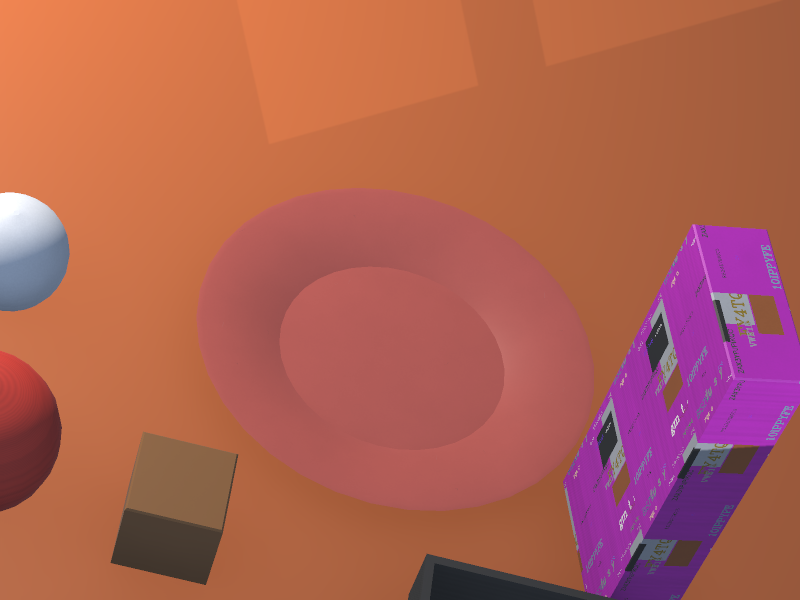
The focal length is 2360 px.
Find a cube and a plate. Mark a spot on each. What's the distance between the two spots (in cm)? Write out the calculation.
Cube: at (175, 508), depth ≈ 103.4 cm
Plate: at (395, 349), depth ≈ 117.5 cm
Gap across the image ≈ 11.7 cm
Depth gap = 117.5 − 103.4 = 14.1 cm
Distance = √(gap across the image² + depth gap²) = √(11.7² + 14.1²) = 18.3 cm
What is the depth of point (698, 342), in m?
0.995
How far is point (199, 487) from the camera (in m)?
1.044
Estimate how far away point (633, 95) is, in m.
1.344
